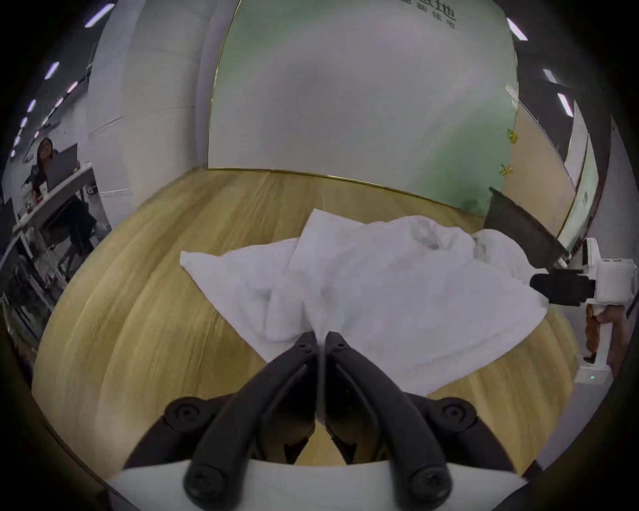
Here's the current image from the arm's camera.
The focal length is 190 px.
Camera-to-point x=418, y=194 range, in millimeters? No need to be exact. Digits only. 618
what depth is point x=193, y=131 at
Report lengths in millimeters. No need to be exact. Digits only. 359
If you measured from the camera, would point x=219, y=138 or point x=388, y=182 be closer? point x=219, y=138
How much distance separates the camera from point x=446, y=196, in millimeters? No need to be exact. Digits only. 608
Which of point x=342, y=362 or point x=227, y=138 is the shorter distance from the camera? point x=342, y=362
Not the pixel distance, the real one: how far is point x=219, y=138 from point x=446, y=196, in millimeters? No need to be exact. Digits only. 801
